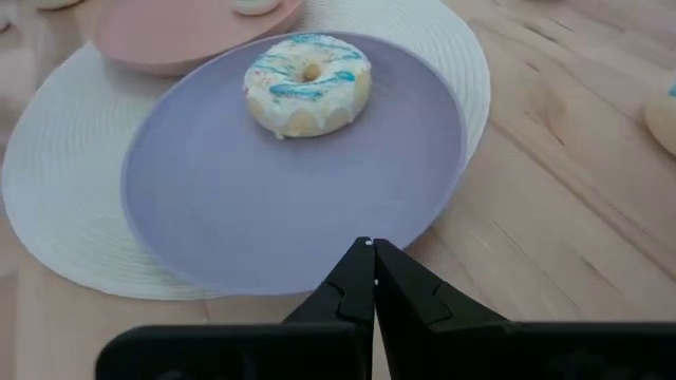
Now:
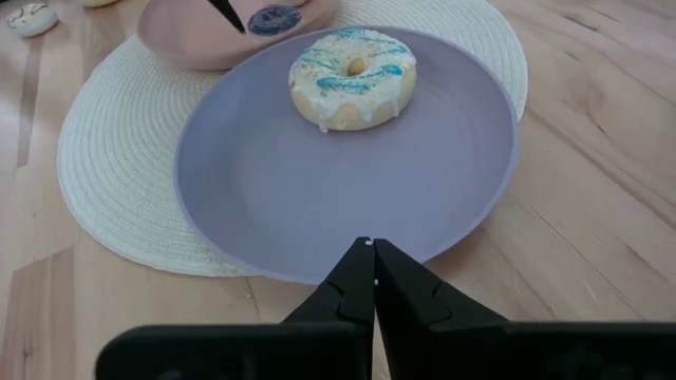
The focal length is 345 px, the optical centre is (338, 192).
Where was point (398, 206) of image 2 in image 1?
[353, 215]
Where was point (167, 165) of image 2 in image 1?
[120, 176]
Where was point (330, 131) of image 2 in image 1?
[285, 138]
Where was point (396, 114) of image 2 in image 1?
[351, 120]
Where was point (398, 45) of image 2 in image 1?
[353, 51]
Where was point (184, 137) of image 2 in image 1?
[134, 148]
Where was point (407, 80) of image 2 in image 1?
[360, 86]
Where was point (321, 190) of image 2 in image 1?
[276, 200]
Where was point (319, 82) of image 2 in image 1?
[272, 89]
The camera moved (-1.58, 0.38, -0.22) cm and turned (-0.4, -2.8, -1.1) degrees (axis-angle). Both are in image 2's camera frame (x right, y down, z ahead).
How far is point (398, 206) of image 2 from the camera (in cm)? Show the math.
Same point in image 1: (353, 215)
Lens distortion: small
With the camera's turn undone = (353, 215) rotated by (0.4, 2.8, 1.1) degrees = (370, 213)
Parallax in x = 370 - 398 = -28 px
Pixels from centre = 370 - 338 = 32 px
Depth = (focal length * move right - pixels from centre * move ahead) / parallax = (345 * (-1.58) - 32 * (-0.22)) / (-28) = (-545.1 - (-7.04)) / (-28) = -538.06 / (-28) = 19.2 cm
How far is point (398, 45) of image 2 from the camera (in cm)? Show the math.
Same point in image 1: (353, 51)
Lens distortion: small
With the camera's turn undone = (353, 51) rotated by (0.4, 2.8, 1.1) degrees = (373, 48)
Parallax in x = 373 - 398 = -25 px
Pixels from centre = 373 - 338 = 35 px
Depth = (focal length * move right - pixels from centre * move ahead) / parallax = (345 * (-1.58) - 35 * (-0.22)) / (-25) = (-545.1 - (-7.7)) / (-25) = -537.4 / (-25) = 21.5 cm
